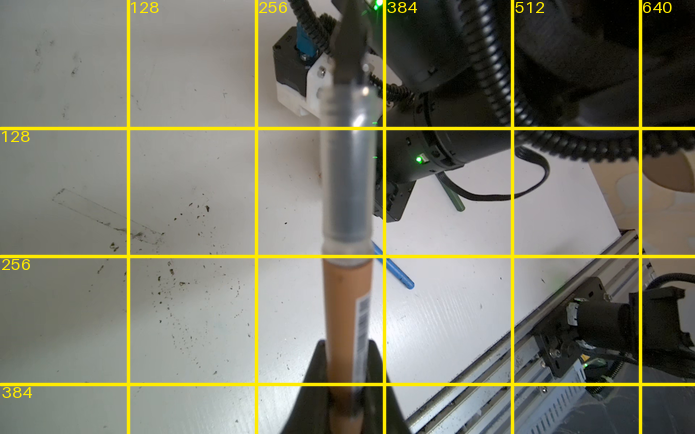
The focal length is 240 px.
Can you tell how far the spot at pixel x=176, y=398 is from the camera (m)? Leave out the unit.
0.206
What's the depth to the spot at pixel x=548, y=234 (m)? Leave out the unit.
0.424
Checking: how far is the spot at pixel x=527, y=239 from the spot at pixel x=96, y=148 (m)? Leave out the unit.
0.569
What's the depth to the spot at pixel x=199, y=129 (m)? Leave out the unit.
0.258
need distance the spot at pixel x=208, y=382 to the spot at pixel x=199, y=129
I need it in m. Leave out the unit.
0.232
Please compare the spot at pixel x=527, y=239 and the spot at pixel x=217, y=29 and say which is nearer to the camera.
spot at pixel x=217, y=29
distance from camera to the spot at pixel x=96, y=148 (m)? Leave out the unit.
0.223
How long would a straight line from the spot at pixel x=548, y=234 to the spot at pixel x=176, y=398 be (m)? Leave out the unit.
0.557
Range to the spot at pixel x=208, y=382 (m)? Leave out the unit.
0.216
